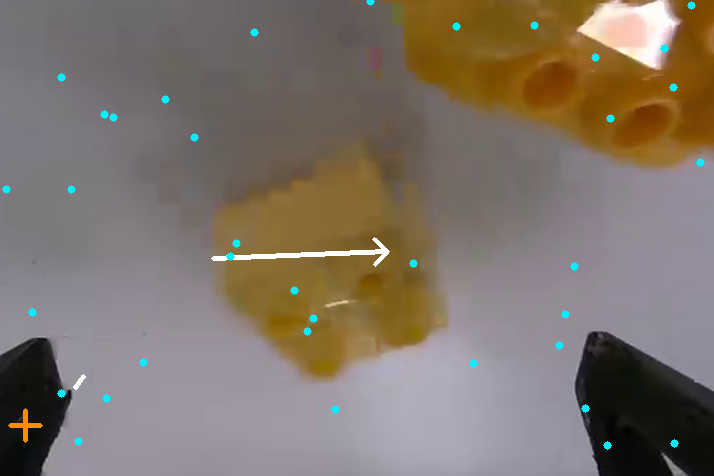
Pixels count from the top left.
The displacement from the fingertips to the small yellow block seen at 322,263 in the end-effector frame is 0.0 cm right, 1.6 cm up and 0.7 cm forward.
